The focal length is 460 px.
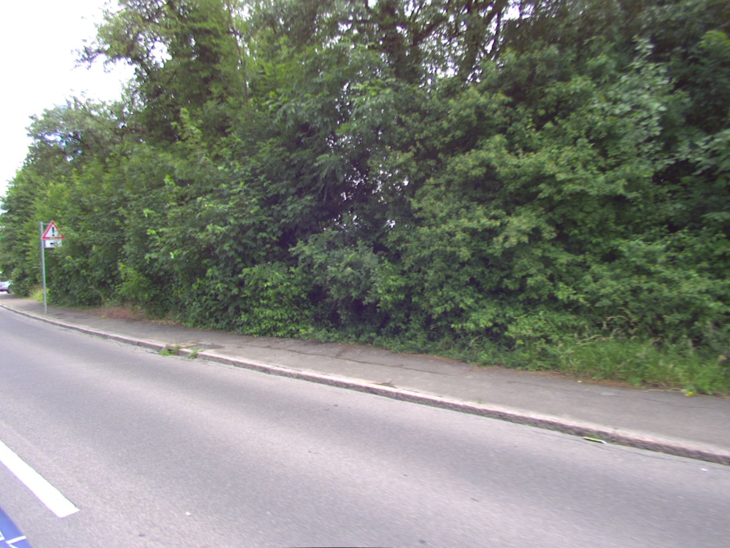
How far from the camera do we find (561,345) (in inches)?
263

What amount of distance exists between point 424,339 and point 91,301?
1607cm

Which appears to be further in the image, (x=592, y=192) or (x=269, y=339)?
(x=269, y=339)

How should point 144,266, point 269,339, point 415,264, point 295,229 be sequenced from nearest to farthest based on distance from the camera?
point 415,264 < point 269,339 < point 295,229 < point 144,266

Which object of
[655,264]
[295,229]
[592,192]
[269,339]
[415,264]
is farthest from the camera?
[295,229]

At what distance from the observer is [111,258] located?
15.3 m

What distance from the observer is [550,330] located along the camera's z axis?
22.1 ft

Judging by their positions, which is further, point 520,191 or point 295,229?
point 295,229

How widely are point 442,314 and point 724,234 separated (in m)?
4.01

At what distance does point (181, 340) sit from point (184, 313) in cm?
310

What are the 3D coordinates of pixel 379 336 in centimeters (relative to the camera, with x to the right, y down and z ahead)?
(28, 118, 883)

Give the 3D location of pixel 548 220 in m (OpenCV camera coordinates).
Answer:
(2.62, -0.74, 6.68)

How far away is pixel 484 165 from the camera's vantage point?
696cm

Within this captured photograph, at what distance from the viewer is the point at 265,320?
32.8 feet

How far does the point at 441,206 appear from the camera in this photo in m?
7.24

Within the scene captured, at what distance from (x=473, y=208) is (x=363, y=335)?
11.0 ft

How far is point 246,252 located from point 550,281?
23.5ft

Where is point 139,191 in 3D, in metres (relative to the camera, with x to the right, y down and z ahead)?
(-7.57, -2.69, 14.88)

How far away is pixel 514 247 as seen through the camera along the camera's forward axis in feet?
23.5

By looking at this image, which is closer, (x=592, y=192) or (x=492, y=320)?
(x=592, y=192)

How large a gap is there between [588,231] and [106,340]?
10.6 m

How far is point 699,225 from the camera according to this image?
6.42m

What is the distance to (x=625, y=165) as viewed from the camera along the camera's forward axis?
255 inches
